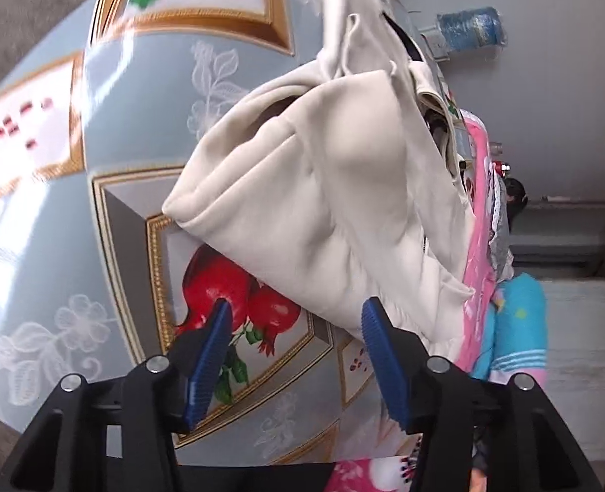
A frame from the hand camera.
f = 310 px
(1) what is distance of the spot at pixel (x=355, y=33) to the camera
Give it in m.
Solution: The depth is 0.199 m.
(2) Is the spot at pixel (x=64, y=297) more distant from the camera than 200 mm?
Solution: No.
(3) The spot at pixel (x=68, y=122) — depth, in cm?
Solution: 9.1 cm.
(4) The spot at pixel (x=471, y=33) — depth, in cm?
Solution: It's 122.2 cm away.
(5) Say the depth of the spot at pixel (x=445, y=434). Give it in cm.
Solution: 5.4 cm.
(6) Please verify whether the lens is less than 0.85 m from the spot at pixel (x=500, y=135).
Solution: No.
